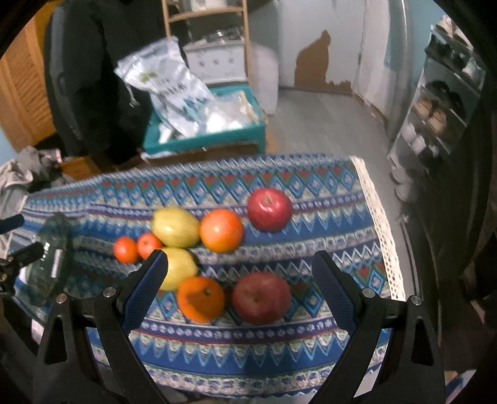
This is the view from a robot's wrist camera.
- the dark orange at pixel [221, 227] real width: 64 mm
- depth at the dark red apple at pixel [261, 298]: 202 mm
